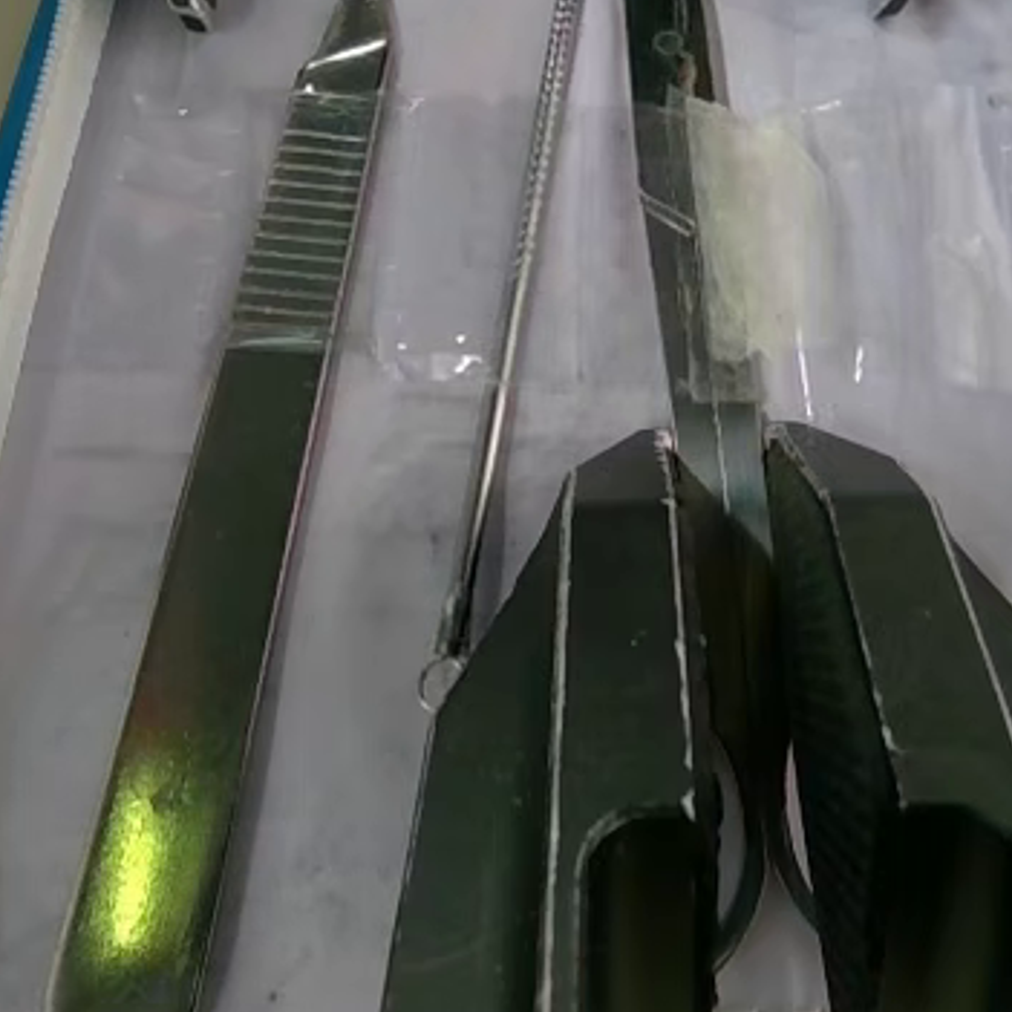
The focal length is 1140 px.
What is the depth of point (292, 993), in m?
0.088
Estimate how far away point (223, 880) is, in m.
0.090
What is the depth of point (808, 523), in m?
0.079
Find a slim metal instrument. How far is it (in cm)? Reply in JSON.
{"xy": [136, 935], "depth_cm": 8.5}
